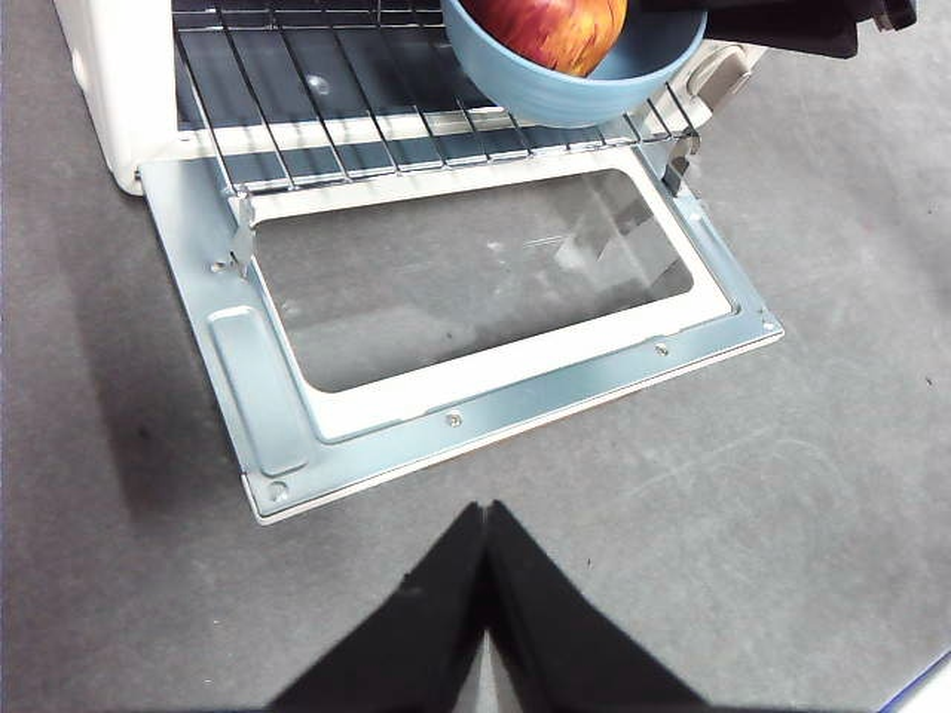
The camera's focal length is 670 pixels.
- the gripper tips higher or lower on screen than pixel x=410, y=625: Higher.
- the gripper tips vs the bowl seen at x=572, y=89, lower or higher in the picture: Lower.
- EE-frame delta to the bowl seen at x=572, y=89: Right by 1.4 in, up by 3.0 in, forward by 7.8 in.
